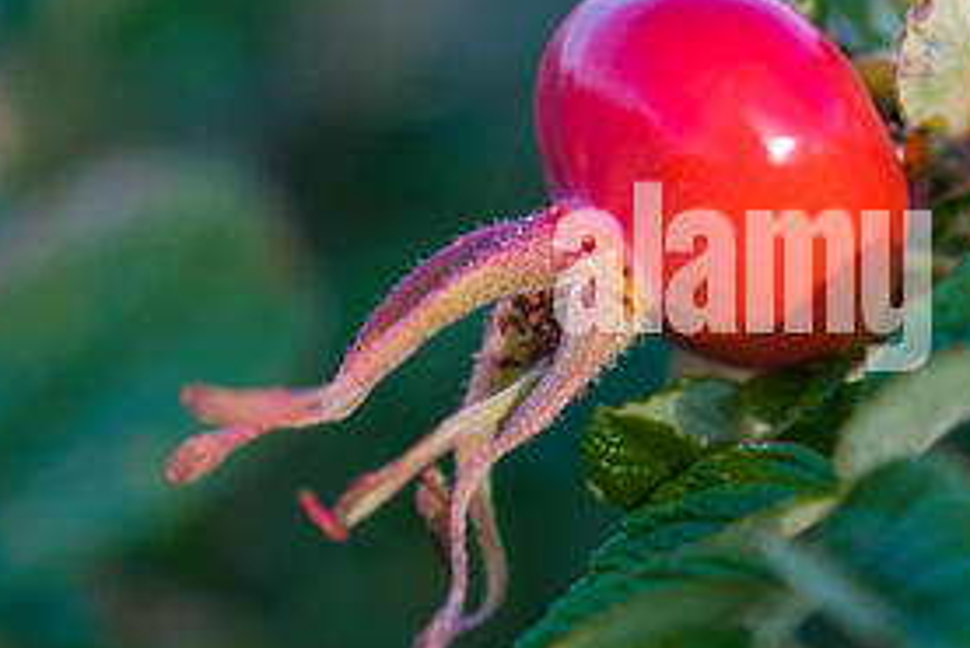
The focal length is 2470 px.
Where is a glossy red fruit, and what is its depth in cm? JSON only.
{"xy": [723, 141], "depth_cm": 14.1}
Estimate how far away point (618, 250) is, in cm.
14.6
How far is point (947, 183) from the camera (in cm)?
15.7
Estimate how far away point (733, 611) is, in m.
0.124
